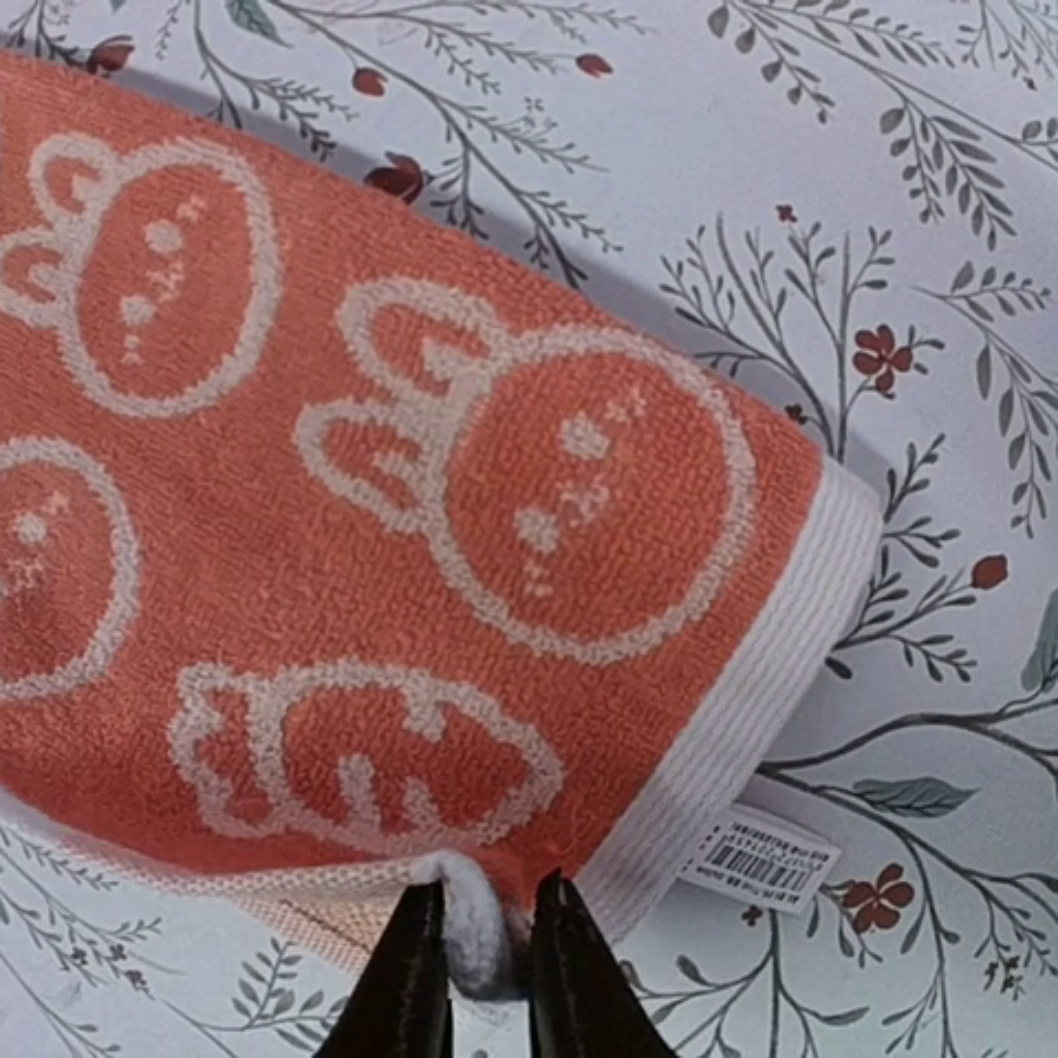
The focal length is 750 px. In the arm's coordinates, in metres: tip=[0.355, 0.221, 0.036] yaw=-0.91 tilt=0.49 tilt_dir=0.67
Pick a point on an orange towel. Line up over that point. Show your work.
Orange towel: at (228, 516)
Where the gripper would land: (489, 855)
Offset right in the image ~ -0.041 m
Offset up in the image ~ 0.056 m
Image right, in the arm's axes = (cos(yaw), sin(yaw)) = (cos(-0.91), sin(-0.91)) = (0.614, -0.790)
Image up, in the arm's axes = (-sin(yaw), cos(yaw)) = (0.790, 0.614)
Move = offset right * image right + offset up * image up = -0.041 * (0.614, -0.790) + 0.056 * (0.790, 0.614) = (0.019, 0.067) m
Target = tip + move = (0.355, 0.221) + (0.019, 0.067) = (0.374, 0.288) m
Length of the move = sqrt(0.019**2 + 0.067**2) = 0.070 m
Lined up before the move (within 0.02 m)? 0.070 >= 0.02, so no
